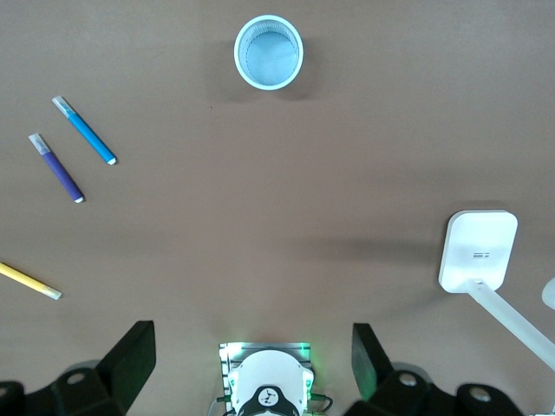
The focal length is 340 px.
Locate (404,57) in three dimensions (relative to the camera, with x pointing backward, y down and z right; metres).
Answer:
(-0.523, -0.238, 0.196)

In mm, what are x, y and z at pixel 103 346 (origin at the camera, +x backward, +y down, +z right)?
(-729, 300, -386)

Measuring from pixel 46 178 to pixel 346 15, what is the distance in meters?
0.580

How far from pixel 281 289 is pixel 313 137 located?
0.306 m

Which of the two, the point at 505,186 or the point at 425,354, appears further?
the point at 425,354

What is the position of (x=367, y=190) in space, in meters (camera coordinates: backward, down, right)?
(-0.598, -0.034, 0.156)

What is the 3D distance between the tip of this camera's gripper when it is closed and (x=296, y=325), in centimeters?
57.0

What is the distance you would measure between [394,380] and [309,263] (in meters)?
0.548

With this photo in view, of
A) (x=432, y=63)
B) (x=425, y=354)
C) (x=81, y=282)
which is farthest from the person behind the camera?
(x=425, y=354)

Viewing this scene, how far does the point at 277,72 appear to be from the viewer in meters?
0.526

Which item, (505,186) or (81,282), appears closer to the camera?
(505,186)

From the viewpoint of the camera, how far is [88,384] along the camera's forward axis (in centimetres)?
10.3

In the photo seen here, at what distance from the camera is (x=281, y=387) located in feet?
2.101

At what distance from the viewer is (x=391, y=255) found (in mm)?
642

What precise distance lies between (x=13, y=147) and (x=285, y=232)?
0.502 meters

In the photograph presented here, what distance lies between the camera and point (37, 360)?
2.448 ft

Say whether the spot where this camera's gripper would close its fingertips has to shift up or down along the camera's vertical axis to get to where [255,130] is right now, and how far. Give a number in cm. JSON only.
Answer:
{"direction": "up", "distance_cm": 19.3}

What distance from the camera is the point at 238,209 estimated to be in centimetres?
61.4

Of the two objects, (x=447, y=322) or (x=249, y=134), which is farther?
(x=447, y=322)

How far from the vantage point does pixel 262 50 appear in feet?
1.695

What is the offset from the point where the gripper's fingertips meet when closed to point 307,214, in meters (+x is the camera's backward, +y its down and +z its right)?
(-0.452, -0.050, 0.062)

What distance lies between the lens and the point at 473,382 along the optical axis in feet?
2.458

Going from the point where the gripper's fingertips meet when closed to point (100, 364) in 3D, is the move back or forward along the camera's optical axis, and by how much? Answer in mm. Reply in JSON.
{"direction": "back", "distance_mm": 49}

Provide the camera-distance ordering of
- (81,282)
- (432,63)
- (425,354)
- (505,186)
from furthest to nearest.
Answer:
1. (425,354)
2. (81,282)
3. (505,186)
4. (432,63)

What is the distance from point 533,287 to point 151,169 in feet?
2.527

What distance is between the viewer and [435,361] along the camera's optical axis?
28.74 inches

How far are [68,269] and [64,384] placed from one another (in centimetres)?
66.6
